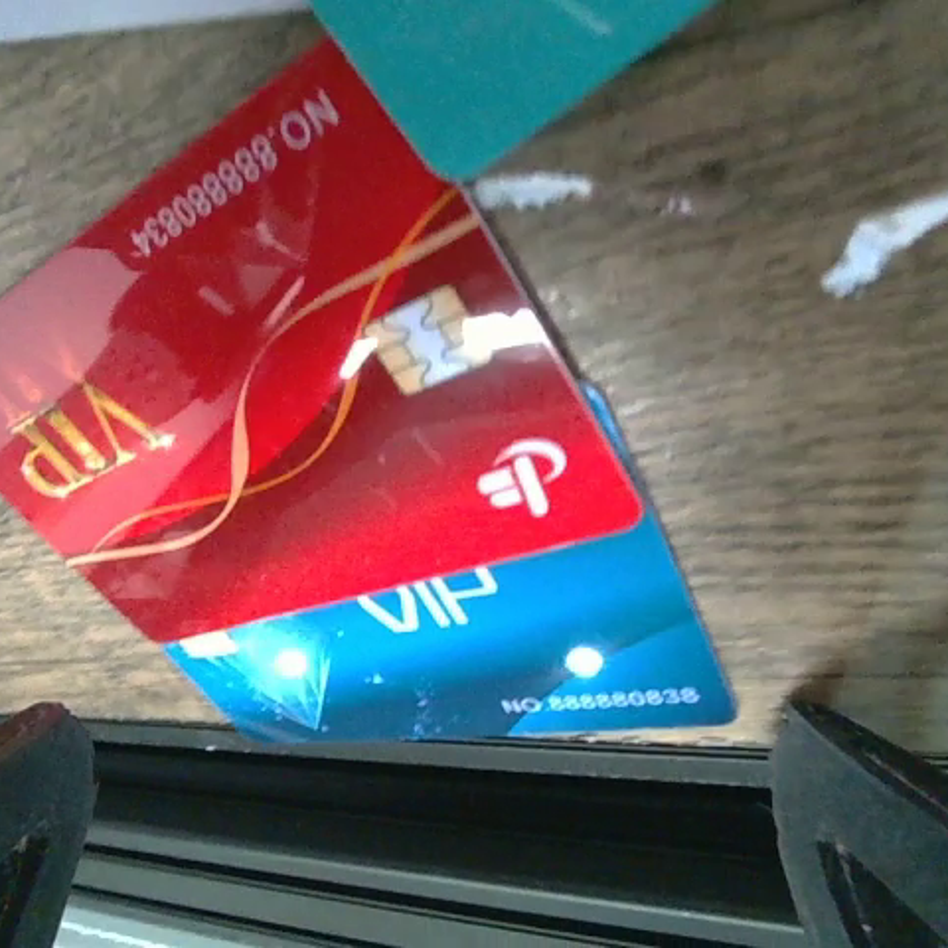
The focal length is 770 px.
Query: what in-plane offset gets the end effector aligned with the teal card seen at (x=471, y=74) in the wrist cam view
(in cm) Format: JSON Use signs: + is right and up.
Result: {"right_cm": 0.2, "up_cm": 7.4}
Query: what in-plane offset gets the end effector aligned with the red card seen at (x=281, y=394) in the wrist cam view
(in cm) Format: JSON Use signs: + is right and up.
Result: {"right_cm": -1.7, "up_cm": 4.3}
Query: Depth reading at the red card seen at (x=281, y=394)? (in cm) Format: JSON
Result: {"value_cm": 8.5}
